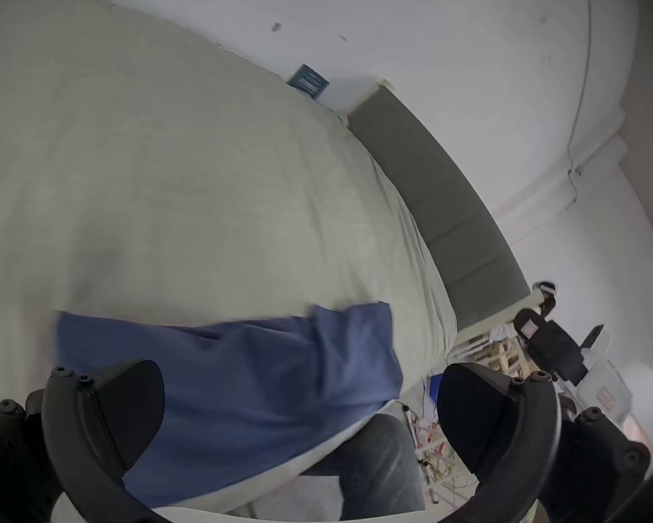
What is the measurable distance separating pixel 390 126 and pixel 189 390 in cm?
114.5

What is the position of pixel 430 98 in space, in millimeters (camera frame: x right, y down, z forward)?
(694, -1015, 1268)

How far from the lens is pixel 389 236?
0.714 m

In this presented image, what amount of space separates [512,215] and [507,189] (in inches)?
22.99

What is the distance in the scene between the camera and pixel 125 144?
221 millimetres

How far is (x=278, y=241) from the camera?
1.214ft

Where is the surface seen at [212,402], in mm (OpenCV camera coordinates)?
(-102, 135, 191)

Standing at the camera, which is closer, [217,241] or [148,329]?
[148,329]

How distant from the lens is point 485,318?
71.5 centimetres

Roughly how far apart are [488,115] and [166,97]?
7.400 ft

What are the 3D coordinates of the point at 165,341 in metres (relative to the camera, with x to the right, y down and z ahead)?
(-0.142, 0.075, 0.185)

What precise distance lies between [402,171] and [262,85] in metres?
0.626

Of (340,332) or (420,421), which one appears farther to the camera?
(420,421)

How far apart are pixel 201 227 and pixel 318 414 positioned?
0.270m

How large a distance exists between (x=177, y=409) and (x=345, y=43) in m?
1.310

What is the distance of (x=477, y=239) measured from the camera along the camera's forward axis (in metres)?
0.748

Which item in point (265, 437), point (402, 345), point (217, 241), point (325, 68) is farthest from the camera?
point (325, 68)

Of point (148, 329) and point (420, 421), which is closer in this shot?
point (148, 329)

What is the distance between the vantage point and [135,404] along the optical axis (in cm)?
5.4

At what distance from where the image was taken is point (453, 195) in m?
0.803

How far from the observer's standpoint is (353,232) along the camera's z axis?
22.33 inches

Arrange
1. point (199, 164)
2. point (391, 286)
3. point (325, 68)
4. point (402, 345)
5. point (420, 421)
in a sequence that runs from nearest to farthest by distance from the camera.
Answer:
point (199, 164) < point (402, 345) < point (391, 286) < point (325, 68) < point (420, 421)

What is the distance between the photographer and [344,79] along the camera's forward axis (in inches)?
39.79
